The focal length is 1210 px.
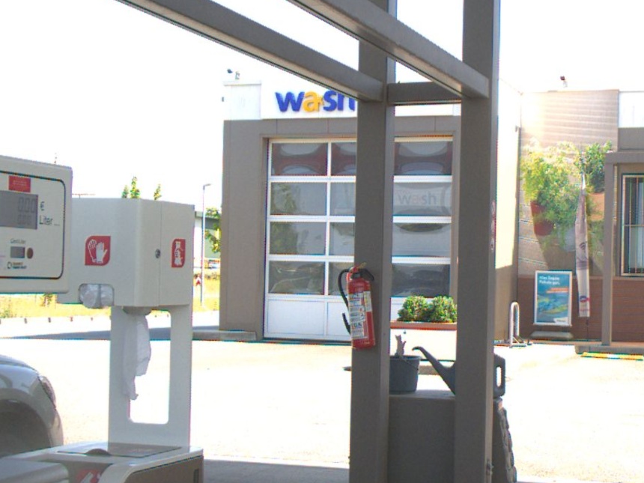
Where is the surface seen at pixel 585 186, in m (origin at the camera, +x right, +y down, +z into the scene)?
(4.73, -0.95, 21.36)

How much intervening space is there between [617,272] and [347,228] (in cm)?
612

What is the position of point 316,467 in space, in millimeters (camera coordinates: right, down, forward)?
(-39, 1561, 8770)

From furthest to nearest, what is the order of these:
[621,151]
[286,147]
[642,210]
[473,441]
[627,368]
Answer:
[286,147] → [642,210] → [621,151] → [627,368] → [473,441]

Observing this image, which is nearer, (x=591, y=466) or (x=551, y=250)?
(x=591, y=466)

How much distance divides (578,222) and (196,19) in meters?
16.7

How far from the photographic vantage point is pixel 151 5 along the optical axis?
17.1 feet

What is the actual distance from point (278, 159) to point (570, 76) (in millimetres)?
6120

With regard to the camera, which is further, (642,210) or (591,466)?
(642,210)

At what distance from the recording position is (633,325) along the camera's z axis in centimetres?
2115

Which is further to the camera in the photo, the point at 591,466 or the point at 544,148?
the point at 544,148

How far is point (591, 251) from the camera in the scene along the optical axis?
2140 cm

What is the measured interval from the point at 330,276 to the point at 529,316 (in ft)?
12.2

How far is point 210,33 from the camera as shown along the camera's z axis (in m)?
5.81

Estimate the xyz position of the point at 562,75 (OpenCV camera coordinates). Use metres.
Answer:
(4.32, -2.84, 21.44)

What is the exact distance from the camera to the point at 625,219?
21264mm

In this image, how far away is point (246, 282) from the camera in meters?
22.2

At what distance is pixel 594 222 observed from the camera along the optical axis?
70.5 feet

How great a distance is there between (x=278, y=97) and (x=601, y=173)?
5971 millimetres

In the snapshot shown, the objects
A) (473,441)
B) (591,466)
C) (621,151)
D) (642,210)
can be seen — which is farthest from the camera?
(642,210)

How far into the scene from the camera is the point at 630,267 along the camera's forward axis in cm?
2116

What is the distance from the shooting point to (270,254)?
22273 millimetres

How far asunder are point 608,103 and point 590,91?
1.31 ft
